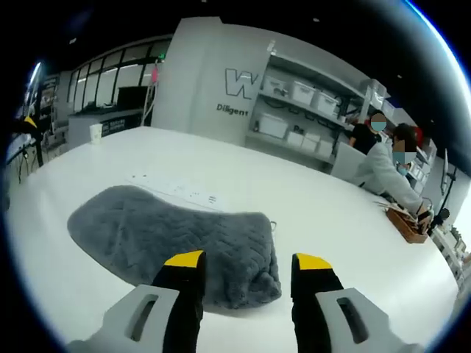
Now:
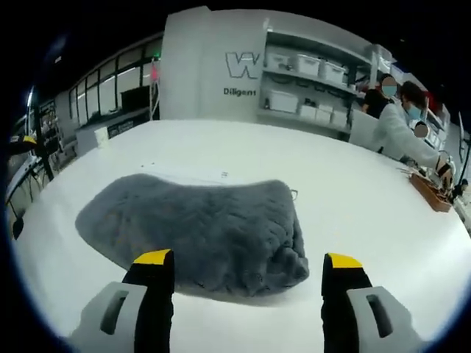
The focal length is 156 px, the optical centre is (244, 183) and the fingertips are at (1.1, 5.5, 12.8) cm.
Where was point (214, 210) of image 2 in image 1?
[202, 234]
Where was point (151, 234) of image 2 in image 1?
[146, 249]
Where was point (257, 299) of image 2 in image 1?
[239, 312]
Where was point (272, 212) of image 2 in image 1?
[254, 242]
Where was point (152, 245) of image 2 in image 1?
[148, 260]
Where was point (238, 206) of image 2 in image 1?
[226, 233]
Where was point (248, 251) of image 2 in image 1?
[233, 273]
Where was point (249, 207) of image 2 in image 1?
[236, 235]
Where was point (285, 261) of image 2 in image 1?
[262, 283]
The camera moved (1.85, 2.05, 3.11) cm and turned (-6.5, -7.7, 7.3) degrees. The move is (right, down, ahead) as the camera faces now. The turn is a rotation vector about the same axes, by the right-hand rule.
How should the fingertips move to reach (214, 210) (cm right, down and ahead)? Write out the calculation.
Match in image 1: (202, 234)
Lens distortion: small
With the camera's turn undone = (202, 234) rotated by (6.5, 7.7, -7.3) degrees = (230, 217)
Disparity in x = 230 − 214 = 16 px
Pixels from centre = 230 − 244 = -14 px
Depth = (focal length × move right − pixels from centre × move ahead) ÷ disparity = (156 × 1.85 − (-14) × 3.11) ÷ 16 = (288.6 − (-43.54)) ÷ 16 = 332.14 ÷ 16 = 20.8 cm
Right of the camera ≈ -4.1 cm
Down from the camera ≈ 3.8 cm
Offset = (right, down, depth) − fingertips = (-4.1, 3.8, 20.8) − (1.1, 5.5, 12.8) = (-5.2, -1.7, 8.0) cm
If I closed now, would that point be between the fingertips? no
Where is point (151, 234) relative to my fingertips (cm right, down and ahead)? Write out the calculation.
Match in image 1: (146, 249)
Lens distortion: significant, but it mostly cancels in the depth
With the camera's turn undone = (146, 249) rotated by (6.5, 7.7, -7.3) degrees = (183, 235)
Disparity in x = 183 − 151 = 32 px
Pixels from centre = 183 − 244 = -61 px
Depth = (focal length × move right − pixels from centre × move ahead) ÷ disparity = (156 × 1.85 − (-61) × 3.11) ÷ 32 = (288.6 − (-189.71)) ÷ 32 = 478.31 ÷ 32 = 14.9 cm
Right of the camera ≈ -10.7 cm
Down from the camera ≈ 6.0 cm
Offset = (right, down, depth) − fingertips = (-10.7, 6.0, 14.9) − (1.1, 5.5, 12.8) = (-11.8, 0.5, 2.1) cm
If I closed now, would that point be between the fingertips? no
